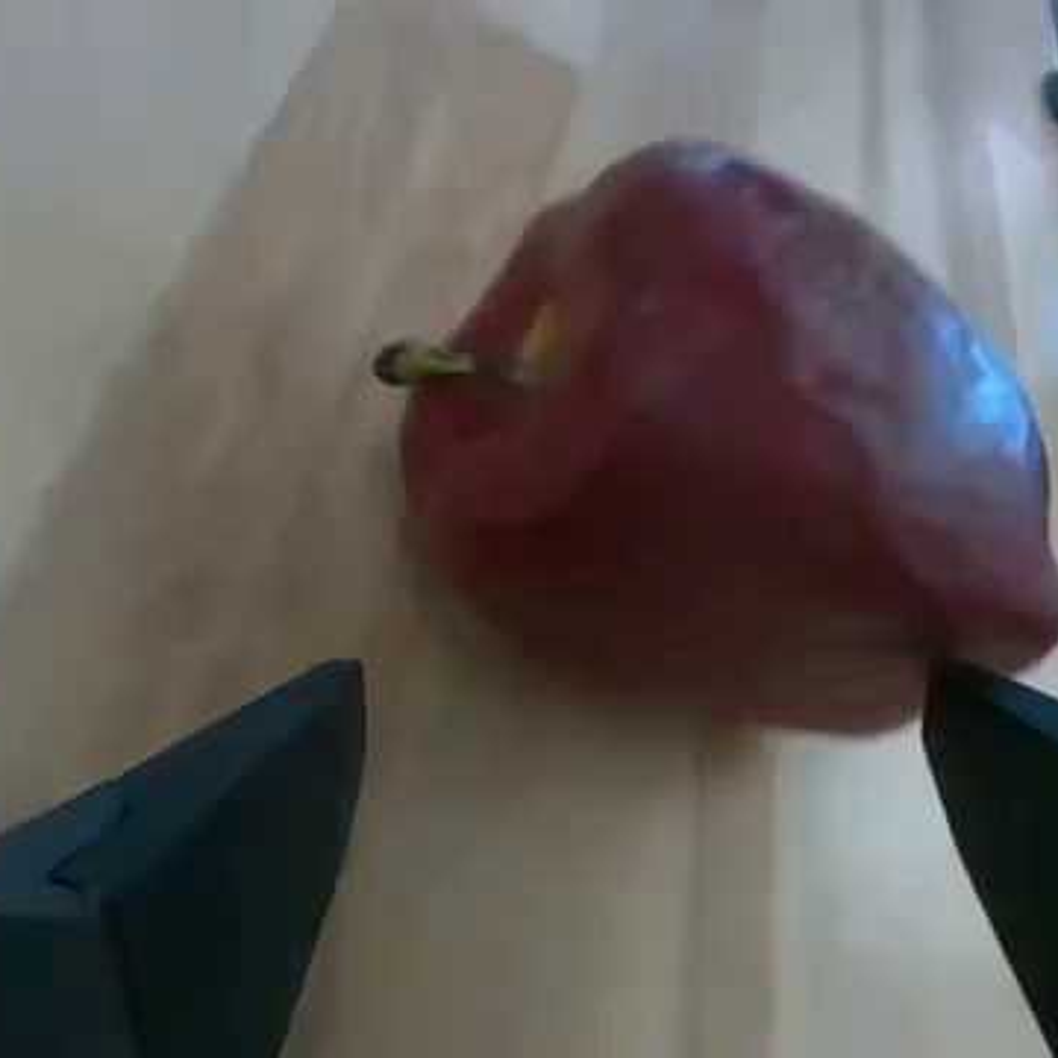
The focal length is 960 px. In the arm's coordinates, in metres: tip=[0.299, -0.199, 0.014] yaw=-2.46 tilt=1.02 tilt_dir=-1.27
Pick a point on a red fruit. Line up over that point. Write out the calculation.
Red fruit: at (724, 465)
Going straight down, the gripper lands at: (565, 762)
Gap right in the picture ≈ -0.011 m (measured parallel to the ground, though from here the point appears right of the landing spot)
Gap up in the picture ≈ 0.014 m
Picture right, in the arm's axes = (cos(yaw), sin(yaw)) = (cos(-2.46), sin(-2.46)) = (-0.777, -0.630)
Picture up, in the arm's axes = (-sin(yaw), cos(yaw)) = (0.630, -0.777)
Move = gap right × picture right + gap up × picture up = -0.011 × (-0.777, -0.630) + 0.014 × (0.630, -0.777) = (0.017, -0.004) m
Goal = tip + move = (0.299, -0.199) + (0.017, -0.004) = (0.316, -0.203) m
Distance to move = √(0.017² + (-0.004)²) = 0.017 m
Lined up to begin with (within 0.02 m)? 0.017 < 0.02, so yes
